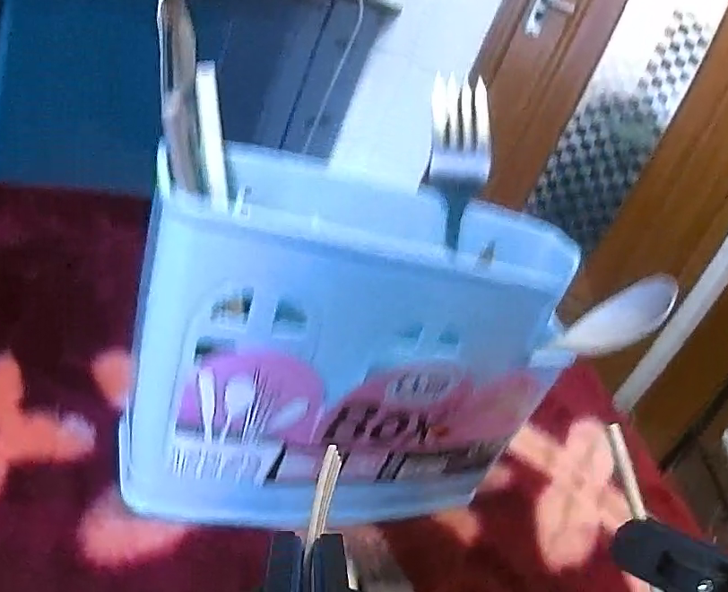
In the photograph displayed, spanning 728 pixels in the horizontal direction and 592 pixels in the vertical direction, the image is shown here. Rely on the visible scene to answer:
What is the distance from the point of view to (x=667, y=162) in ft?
4.569

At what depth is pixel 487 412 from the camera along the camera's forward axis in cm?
23.7

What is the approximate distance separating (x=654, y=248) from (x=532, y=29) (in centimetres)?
71.3

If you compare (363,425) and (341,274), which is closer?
(341,274)

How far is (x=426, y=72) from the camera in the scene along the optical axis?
153.2 cm

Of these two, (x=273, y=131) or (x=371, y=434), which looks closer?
(x=371, y=434)

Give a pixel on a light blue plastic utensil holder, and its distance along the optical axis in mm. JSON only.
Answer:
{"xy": [342, 338], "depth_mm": 183}

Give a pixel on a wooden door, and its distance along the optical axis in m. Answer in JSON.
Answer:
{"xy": [638, 60], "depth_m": 1.318}

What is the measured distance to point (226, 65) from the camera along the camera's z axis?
0.924 m

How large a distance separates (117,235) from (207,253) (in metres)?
0.265

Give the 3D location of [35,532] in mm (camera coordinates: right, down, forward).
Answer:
(-128, 88, 174)

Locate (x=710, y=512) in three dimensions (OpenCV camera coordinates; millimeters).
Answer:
(369, 202, 464)

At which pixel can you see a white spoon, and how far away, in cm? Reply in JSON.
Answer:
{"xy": [625, 316], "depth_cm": 24.0}

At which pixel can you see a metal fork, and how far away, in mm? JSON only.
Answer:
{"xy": [459, 150], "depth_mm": 235}

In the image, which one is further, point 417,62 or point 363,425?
point 417,62

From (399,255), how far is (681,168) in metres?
1.557

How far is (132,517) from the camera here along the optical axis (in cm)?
20.0

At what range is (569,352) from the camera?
24.2 centimetres

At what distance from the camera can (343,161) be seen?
1713 millimetres

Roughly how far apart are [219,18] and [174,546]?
0.861 meters

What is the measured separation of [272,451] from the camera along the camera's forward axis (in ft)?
0.672
